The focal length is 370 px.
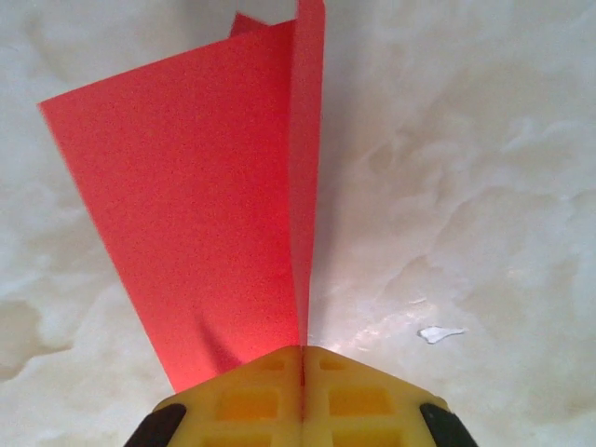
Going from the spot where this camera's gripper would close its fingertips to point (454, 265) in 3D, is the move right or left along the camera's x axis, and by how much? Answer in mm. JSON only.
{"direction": "right", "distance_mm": 55}

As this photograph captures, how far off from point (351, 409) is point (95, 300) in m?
0.105

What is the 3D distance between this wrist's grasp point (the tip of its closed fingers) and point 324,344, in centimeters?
4.4

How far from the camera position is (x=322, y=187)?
0.123 meters

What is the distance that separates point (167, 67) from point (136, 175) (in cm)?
2.7

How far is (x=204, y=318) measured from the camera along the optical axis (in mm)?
106

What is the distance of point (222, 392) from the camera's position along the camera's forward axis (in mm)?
69

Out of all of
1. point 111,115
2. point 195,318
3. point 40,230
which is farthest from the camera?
point 40,230

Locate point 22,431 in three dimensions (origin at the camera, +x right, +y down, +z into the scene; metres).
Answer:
(-0.110, 0.082, 0.146)

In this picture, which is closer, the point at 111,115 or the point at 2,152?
the point at 111,115

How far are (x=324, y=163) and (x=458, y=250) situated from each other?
5.6 centimetres

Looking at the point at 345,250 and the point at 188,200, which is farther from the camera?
the point at 345,250

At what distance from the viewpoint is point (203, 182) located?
0.300 ft

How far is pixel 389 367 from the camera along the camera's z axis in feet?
0.451

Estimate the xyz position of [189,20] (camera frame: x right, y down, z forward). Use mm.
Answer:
(-34, -64, 113)

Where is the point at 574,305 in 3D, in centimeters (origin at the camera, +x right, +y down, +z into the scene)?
(10.0, 2.8, 13.1)

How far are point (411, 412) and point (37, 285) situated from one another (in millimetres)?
134

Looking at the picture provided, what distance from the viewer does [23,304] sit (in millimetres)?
134

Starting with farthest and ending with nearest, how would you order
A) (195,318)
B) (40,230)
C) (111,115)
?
(40,230), (195,318), (111,115)

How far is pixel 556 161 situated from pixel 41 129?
171mm

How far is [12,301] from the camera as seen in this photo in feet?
0.438

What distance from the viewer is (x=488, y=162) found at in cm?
12.1

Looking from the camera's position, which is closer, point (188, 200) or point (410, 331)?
point (188, 200)

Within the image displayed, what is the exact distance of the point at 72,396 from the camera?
142mm

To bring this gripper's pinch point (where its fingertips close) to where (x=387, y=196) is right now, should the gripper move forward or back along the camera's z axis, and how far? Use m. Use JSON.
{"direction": "forward", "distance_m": 0.030}

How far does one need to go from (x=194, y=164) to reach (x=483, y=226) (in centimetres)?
9.7

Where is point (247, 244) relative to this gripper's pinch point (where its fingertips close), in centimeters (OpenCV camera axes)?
(-1.4, -3.1, 0.5)
